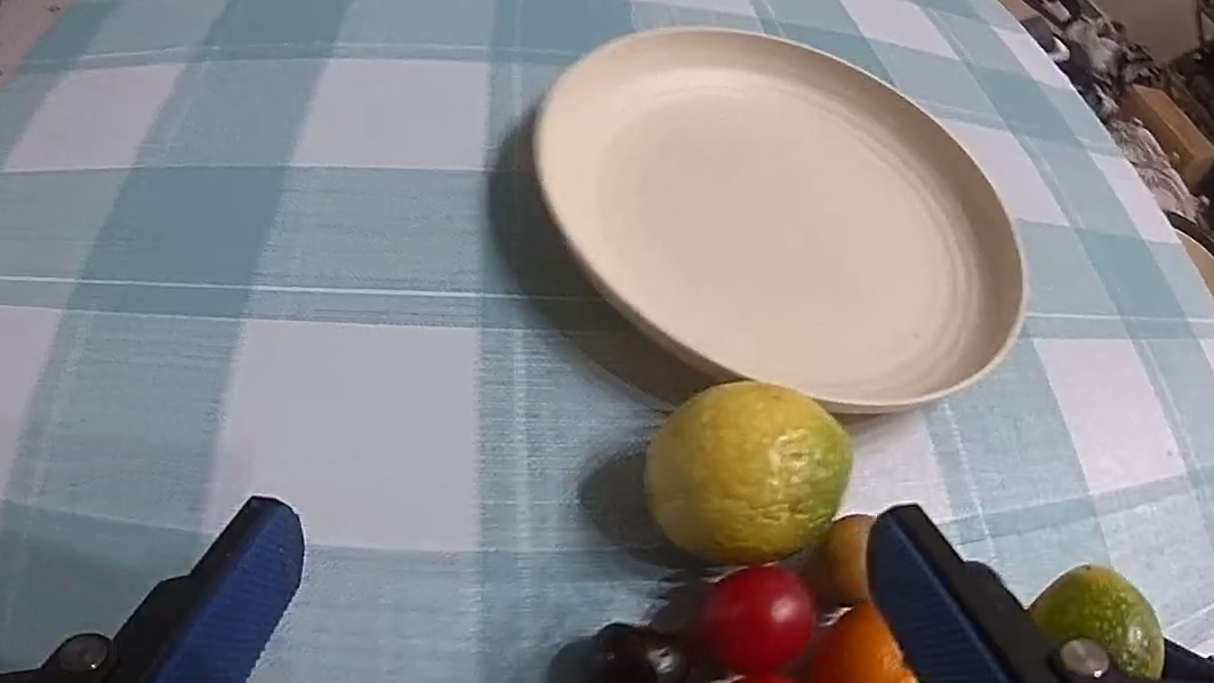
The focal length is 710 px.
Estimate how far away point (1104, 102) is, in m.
1.496
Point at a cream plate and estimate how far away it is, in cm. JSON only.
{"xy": [776, 221], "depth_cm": 30.4}
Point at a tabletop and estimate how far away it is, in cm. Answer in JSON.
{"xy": [284, 232], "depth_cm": 27.0}
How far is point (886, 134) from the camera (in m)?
0.344
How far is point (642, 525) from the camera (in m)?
0.219
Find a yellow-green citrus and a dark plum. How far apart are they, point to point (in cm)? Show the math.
Yellow-green citrus: at (747, 472), depth ≈ 18.1 cm
Dark plum: at (638, 672), depth ≈ 16.9 cm
Gap in the image plane ≈ 6.1 cm
Depth gap = 18.1 - 16.9 = 1.2 cm
Distance = √(gap in the image plane² + depth gap²) = √(6.1² + 1.2²) = 6.2 cm
